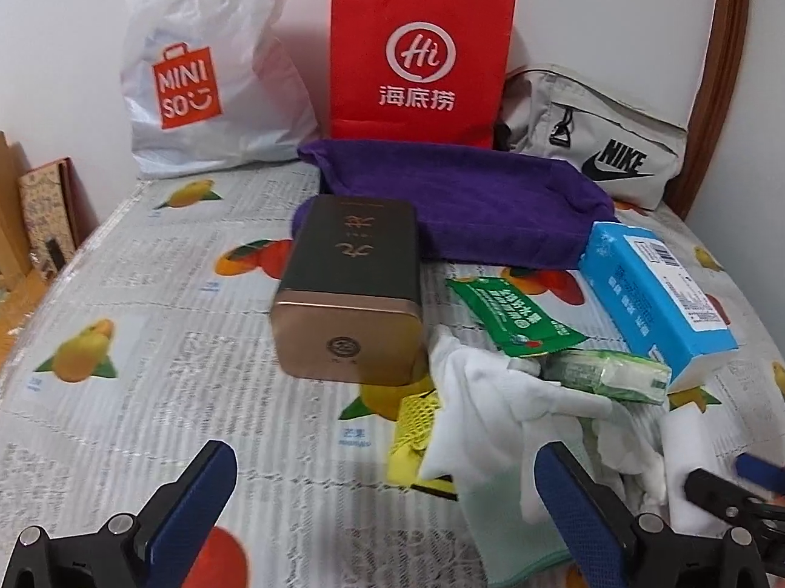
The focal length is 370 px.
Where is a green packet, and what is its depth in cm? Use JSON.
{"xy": [514, 320], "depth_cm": 23.1}
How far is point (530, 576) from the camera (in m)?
0.15
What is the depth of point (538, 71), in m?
0.39
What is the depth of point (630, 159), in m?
0.43
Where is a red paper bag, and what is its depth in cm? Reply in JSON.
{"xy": [420, 53], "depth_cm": 36.1}
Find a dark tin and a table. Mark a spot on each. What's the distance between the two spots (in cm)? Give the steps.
Dark tin: at (354, 289), depth ≈ 19.1 cm
Table: at (90, 404), depth ≈ 19.1 cm
Offset across the image ≈ 19.7 cm
Depth offset = 19.1 − 19.1 = 0.0 cm
Total distance = √(offset across the image² + depth offset²) = √(19.7² + 0.0²) = 19.7 cm
